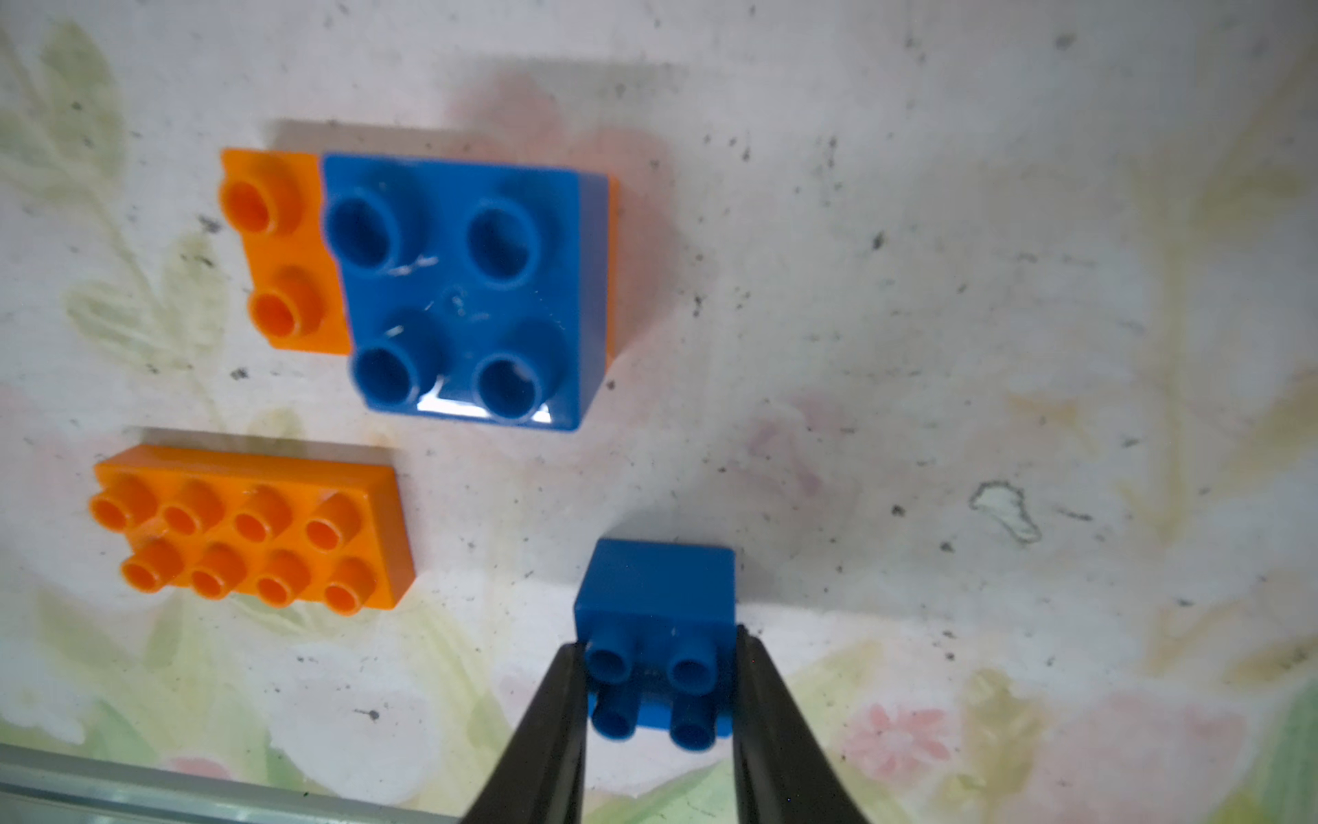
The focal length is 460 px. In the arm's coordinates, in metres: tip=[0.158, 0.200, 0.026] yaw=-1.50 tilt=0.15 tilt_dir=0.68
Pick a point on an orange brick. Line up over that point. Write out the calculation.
Orange brick: pixel (275, 249)
Where the gripper would land: (655, 666)
Error right in the image ≈ -0.066 m
Error up in the image ≈ 0.077 m
Image right, in the arm's axes = (cos(yaw), sin(yaw)) = (cos(-1.50), sin(-1.50)) = (0.071, -0.997)
Image up, in the arm's axes = (-sin(yaw), cos(yaw)) = (0.997, 0.071)
Move = error right × image right + error up × image up = -0.066 × (0.071, -0.997) + 0.077 × (0.997, 0.071) = (0.072, 0.071) m
Goal = tip + move = (0.158, 0.200) + (0.072, 0.071) = (0.230, 0.271) m
Length of the move = √(0.072² + 0.071²) = 0.101 m
Lined up already (within 0.02 m)? 0.101 ≥ 0.02, so no
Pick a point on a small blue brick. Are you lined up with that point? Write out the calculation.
Small blue brick: pixel (656, 627)
Where the gripper would land: (655, 666)
Error right in the image ≈ 0.000 m
Error up in the image ≈ 0.014 m
Image right, in the arm's axes = (cos(yaw), sin(yaw)) = (cos(-1.50), sin(-1.50)) = (0.071, -0.997)
Image up, in the arm's axes = (-sin(yaw), cos(yaw)) = (0.997, 0.071)
Move = error right × image right + error up × image up = 0.000 × (0.071, -0.997) + 0.014 × (0.997, 0.071) = (0.014, 0.001) m
Goal = tip + move = (0.158, 0.200) + (0.014, 0.001) = (0.172, 0.201) m
Length of the move = √(0.014² + 0.001²) = 0.014 m
Lined up (within 0.02 m)? 0.014 < 0.02, so yes
